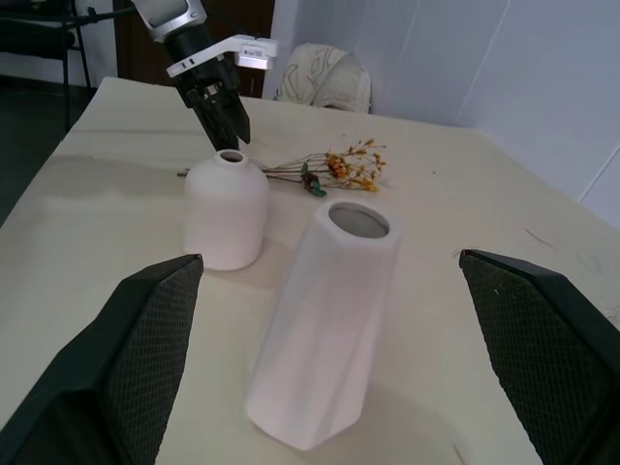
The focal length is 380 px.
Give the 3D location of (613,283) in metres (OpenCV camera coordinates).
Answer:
(0.406, 0.067, 0.496)

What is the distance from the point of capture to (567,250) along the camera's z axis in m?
0.543

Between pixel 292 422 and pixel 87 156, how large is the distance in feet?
1.383

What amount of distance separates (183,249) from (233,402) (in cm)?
17.0

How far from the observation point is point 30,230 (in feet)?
1.153

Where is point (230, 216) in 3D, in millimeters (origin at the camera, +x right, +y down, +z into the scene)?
(-60, -13, 306)

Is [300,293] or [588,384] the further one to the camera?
[300,293]

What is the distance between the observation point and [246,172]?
30.5 centimetres

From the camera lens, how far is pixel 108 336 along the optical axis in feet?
0.203

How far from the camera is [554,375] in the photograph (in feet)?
0.221

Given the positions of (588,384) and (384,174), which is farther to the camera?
(384,174)

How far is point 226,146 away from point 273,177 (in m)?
0.109

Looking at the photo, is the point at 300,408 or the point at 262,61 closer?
the point at 300,408

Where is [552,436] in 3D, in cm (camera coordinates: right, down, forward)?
(4.4, 3.7, 6.8)

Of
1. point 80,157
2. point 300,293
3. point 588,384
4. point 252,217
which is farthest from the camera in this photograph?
point 80,157

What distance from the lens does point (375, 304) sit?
18.7 centimetres

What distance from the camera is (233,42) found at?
0.369 metres

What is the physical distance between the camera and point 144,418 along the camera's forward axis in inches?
2.64

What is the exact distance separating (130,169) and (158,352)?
45.1cm

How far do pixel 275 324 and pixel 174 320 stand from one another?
5.03 inches

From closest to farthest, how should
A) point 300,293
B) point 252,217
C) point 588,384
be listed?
point 588,384 < point 300,293 < point 252,217

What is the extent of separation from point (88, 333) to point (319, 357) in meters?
0.146

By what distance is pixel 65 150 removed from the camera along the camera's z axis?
18.71 inches
